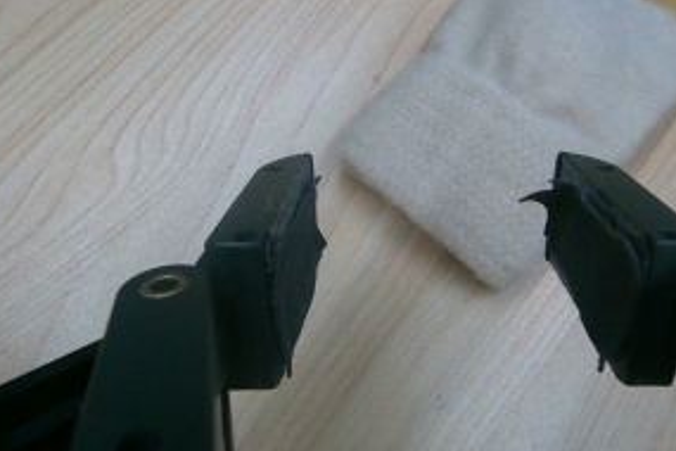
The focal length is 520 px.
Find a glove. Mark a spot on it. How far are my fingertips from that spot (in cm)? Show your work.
Where the fingertips would meet: at (423, 182), depth: about 10.8 cm
Glove: at (553, 67), depth: about 17.1 cm
Forward = object depth - fingertip depth = 17.1 - 10.8 = 6.3 cm
Right of the fingertips: about 4.6 cm
Down from the fingertips: about -4.1 cm
Distance = sqrt(forward^2 + right^2 + down^2) = sqrt(6.3^2 + 4.6^2 + (-4.1)^2) = 8.8 cm
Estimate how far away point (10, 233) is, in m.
0.15
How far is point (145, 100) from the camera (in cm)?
17.6
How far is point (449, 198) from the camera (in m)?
0.16
